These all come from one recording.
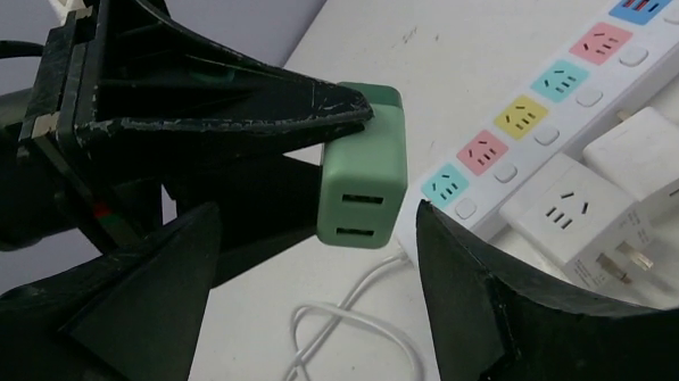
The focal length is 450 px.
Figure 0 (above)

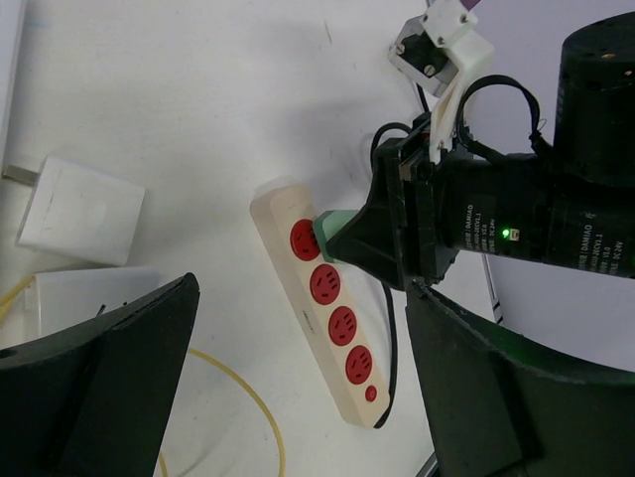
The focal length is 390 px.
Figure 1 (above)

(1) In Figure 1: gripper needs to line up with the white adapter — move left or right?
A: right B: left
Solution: B
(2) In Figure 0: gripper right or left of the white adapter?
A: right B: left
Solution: B
